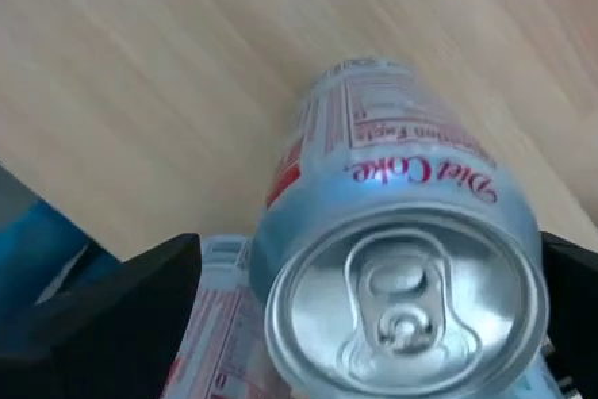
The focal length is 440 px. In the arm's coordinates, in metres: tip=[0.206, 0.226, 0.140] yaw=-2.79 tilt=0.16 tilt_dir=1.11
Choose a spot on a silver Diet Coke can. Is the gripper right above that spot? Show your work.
Silver Diet Coke can: pixel (399, 252)
Going straight down, the gripper lands at: (369, 258)
Error right in the picture ≈ 0.005 m
Error up in the picture ≈ 0.017 m
Picture right, in the arm's axes = (cos(yaw), sin(yaw)) = (cos(-2.79), sin(-2.79)) = (-0.939, -0.344)
Picture up, in the arm's axes = (-sin(yaw), cos(yaw)) = (0.344, -0.939)
Move = error right · picture right + error up · picture up = 0.005 · (-0.939, -0.344) + 0.017 · (0.344, -0.939) = (0.001, -0.018) m
Target = tip + move = (0.206, 0.226) + (0.001, -0.018) = (0.207, 0.208) m
Length of the move = √(0.001² + (-0.018)²) = 0.018 m
Lined up (within 0.02 m)? 0.018 < 0.02, so yes
